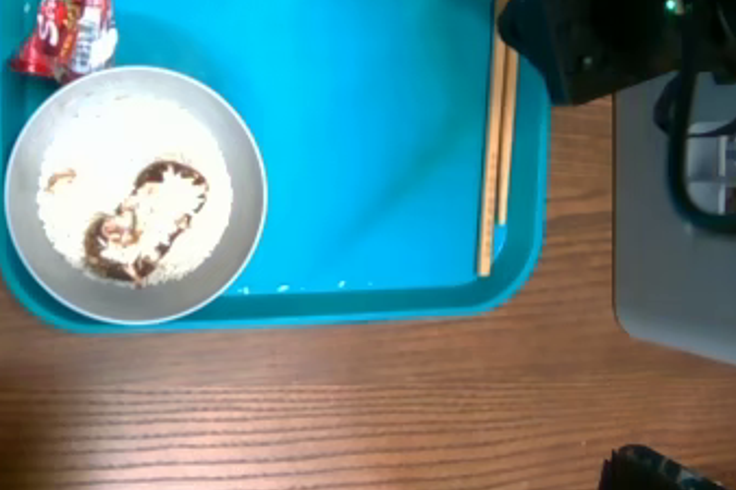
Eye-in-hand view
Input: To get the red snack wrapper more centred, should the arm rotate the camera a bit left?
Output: yes
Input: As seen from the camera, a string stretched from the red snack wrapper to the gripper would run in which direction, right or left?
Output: right
